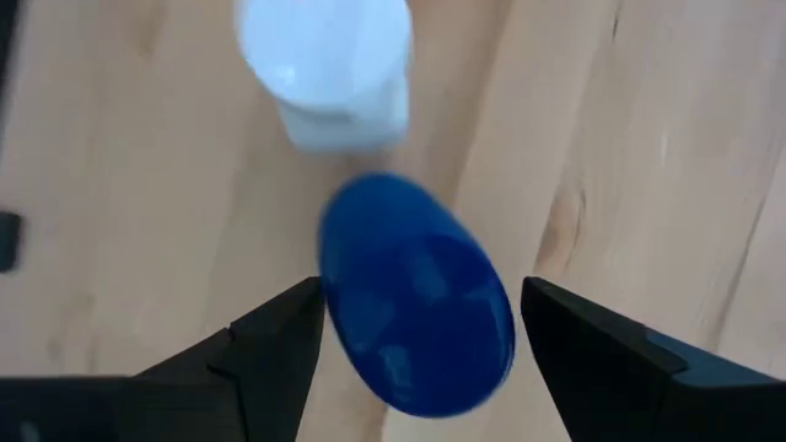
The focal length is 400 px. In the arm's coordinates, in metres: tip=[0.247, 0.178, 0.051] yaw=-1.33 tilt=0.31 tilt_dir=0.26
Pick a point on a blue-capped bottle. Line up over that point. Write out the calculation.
Blue-capped bottle: pixel (415, 311)
Spot straight below the gripper: (429, 290)
Error right in the picture ≈ -0.006 m
Error up in the picture ≈ 0.001 m
Picture right, in the arm's axes = (cos(yaw), sin(yaw)) = (cos(-1.33), sin(-1.33)) = (0.238, -0.971)
Picture up, in the arm's axes = (-sin(yaw), cos(yaw)) = (0.971, 0.238)
Move = error right × picture right + error up × picture up = -0.006 × (0.238, -0.971) + 0.001 × (0.971, 0.238) = (0.000, 0.006) m
New position = tip + move = (0.247, 0.178) + (0.000, 0.006) = (0.247, 0.184) m
Length of the move = √(0.000² + 0.006²) = 0.006 m
Lined up before moving (within 0.02 m)? 0.006 < 0.02, so yes
